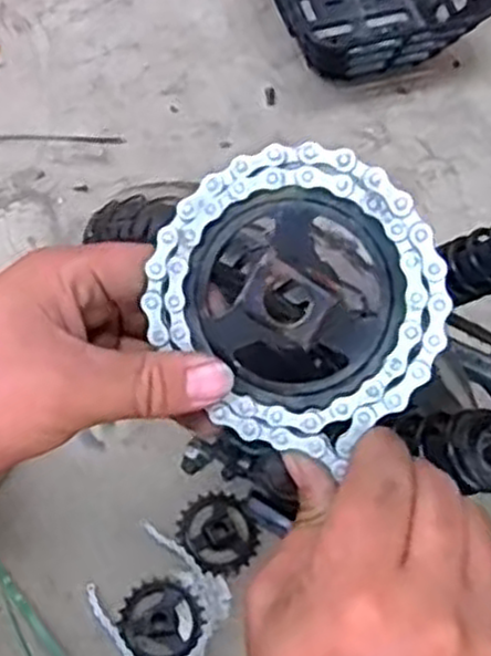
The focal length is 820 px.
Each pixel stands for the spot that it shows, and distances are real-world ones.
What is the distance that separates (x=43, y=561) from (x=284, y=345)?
0.604 meters

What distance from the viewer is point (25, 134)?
0.992m

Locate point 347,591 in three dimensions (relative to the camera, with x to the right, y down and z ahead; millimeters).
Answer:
(31, 80, 252)

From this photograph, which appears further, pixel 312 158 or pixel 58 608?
pixel 58 608

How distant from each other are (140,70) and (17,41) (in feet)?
0.532

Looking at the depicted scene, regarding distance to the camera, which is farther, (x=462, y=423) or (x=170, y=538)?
(x=170, y=538)

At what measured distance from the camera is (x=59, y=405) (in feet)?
0.924

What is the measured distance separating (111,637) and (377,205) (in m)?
0.639

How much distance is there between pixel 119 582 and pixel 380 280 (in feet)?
2.015

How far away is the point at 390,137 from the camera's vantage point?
1.042 meters

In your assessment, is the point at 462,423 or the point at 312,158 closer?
the point at 312,158

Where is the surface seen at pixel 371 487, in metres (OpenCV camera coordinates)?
(0.041, 0.052, 0.272)

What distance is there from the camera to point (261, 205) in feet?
0.978

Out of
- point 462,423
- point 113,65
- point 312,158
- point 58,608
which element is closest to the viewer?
point 312,158

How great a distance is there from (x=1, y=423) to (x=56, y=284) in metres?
0.054

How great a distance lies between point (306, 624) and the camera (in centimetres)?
25.7

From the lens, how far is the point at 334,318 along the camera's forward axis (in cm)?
29.8

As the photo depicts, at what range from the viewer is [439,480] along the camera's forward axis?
0.282 m

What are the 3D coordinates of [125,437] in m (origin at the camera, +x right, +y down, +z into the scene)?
(-0.127, 0.116, 0.861)

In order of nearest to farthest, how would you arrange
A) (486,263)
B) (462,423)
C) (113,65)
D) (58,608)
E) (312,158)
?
(312,158), (462,423), (486,263), (58,608), (113,65)

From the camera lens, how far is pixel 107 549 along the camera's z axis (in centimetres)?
82.9

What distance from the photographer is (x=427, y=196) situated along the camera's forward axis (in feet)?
3.319

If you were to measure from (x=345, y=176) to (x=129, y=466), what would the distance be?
2.031 ft
